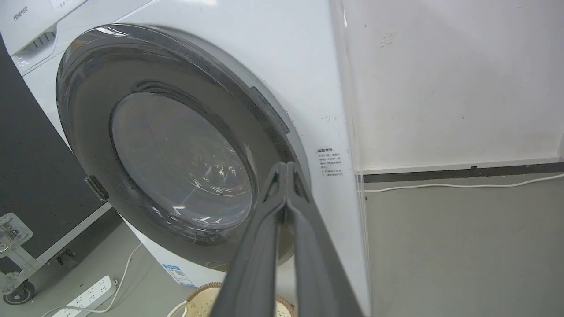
1. Can you tell how far the washing machine door at 88,110 is from the camera?
(1) 72.5 centimetres
(2) 300.3 centimetres
(3) 147.6 centimetres
(4) 35.6 centimetres
4
2. What distance separates the surface at 503,223 from the camera?
(1) 61.4 centimetres
(2) 28.9 centimetres
1
3. Judge whether the surface at 496,160 lies more than 38 centimetres away from the camera.
(1) Yes
(2) No
1
4. how far away is the surface at 252,138 from the camera in this shot
(1) 5.7 centimetres
(2) 2.6 centimetres
(3) 26.9 centimetres
(4) 12.3 centimetres
3
5. Relative to the camera, is the surface at 205,58 farther off than the surface at 376,283?
(1) No
(2) Yes
1
6. What's the z-distance of the surface at 63,228 from the camera?
(1) 95.3 centimetres
(2) 209.0 centimetres
1
7. So how far away from us is the surface at 296,138 in this picture?
(1) 55.4 centimetres
(2) 28.1 centimetres
2
